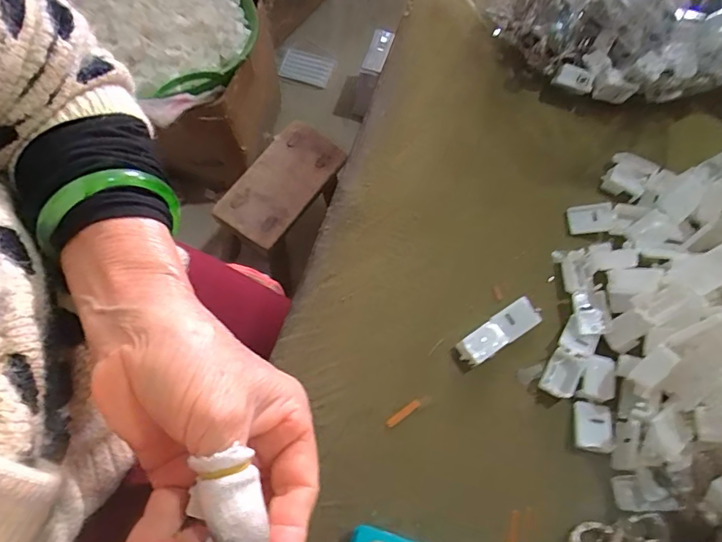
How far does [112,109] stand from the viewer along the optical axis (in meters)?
0.280

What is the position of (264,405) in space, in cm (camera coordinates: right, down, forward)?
(-4.3, 6.0, 20.9)

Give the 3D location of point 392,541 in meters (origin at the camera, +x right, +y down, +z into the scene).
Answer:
(0.015, 0.132, 0.228)

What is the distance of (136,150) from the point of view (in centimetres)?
27.3

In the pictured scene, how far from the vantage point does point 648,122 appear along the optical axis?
0.363 m

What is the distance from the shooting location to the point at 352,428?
26.6cm

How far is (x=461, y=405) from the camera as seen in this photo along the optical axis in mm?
276

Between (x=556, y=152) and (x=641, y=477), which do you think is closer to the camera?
(x=641, y=477)

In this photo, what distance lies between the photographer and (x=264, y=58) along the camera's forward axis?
0.983 m

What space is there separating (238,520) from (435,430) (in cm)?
12.8

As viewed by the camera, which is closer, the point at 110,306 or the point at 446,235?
the point at 110,306

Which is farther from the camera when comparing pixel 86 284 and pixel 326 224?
pixel 326 224

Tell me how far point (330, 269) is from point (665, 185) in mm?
235

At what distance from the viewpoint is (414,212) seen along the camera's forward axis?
322mm

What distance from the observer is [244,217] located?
32.81 inches

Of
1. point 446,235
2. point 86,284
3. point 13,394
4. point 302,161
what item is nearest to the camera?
point 13,394

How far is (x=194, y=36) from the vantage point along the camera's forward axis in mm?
823

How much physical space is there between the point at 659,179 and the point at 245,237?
0.652 meters

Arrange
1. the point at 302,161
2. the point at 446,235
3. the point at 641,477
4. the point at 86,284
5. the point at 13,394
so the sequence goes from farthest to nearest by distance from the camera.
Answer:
the point at 302,161 > the point at 446,235 > the point at 641,477 > the point at 86,284 > the point at 13,394

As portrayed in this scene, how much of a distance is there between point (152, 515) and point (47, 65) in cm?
23.4

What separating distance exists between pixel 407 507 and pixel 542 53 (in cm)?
32.6

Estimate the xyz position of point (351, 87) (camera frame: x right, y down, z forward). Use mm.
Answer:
(-25, -454, 1156)

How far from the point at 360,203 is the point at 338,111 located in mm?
936
